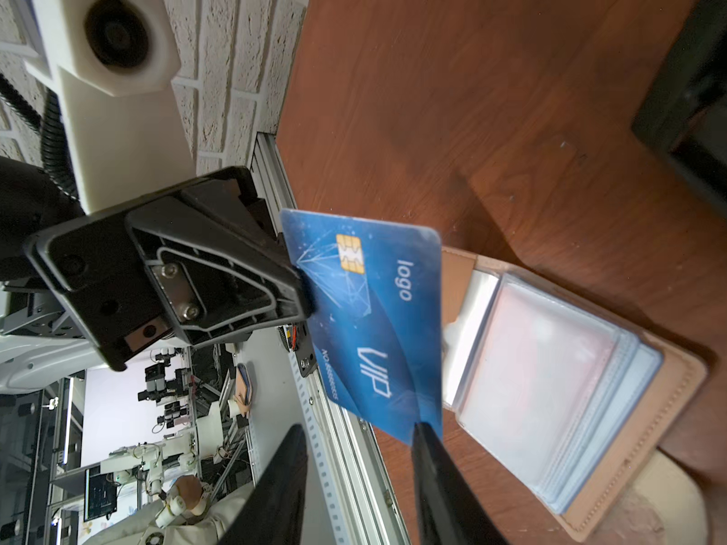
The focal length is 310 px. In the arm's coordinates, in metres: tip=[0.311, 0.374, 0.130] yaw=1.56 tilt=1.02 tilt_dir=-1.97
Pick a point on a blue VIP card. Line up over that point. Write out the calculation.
Blue VIP card: pixel (375, 320)
Spot straight below the gripper: (413, 413)
Offset right in the image ~ -0.007 m
Offset up in the image ~ 0.032 m
Image right, in the arm's axes = (cos(yaw), sin(yaw)) = (cos(1.56), sin(1.56)) = (0.011, 1.000)
Image up, in the arm's axes = (-sin(yaw), cos(yaw)) = (-1.000, 0.011)
Move = offset right * image right + offset up * image up = -0.007 * (0.011, 1.000) + 0.032 * (-1.000, 0.011) = (-0.032, -0.007) m
Goal = tip + move = (0.311, 0.374) + (-0.032, -0.007) = (0.279, 0.367) m
Distance to move = sqrt((-0.032)**2 + (-0.007)**2) = 0.033 m
Lined up already (within 0.02 m)? 0.033 >= 0.02, so no
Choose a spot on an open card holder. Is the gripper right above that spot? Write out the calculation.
Open card holder: pixel (677, 377)
Spot straight below the gripper: (413, 413)
Offset right in the image ~ 0.048 m
Offset up in the image ~ 0.006 m
Image right, in the arm's axes = (cos(yaw), sin(yaw)) = (cos(1.56), sin(1.56)) = (0.011, 1.000)
Image up, in the arm's axes = (-sin(yaw), cos(yaw)) = (-1.000, 0.011)
Move = offset right * image right + offset up * image up = 0.048 * (0.011, 1.000) + 0.006 * (-1.000, 0.011) = (-0.005, 0.048) m
Goal = tip + move = (0.311, 0.374) + (-0.005, 0.048) = (0.306, 0.422) m
Distance to move = sqrt((-0.005)**2 + 0.048**2) = 0.048 m
Lined up (within 0.02 m)? 0.048 >= 0.02, so no
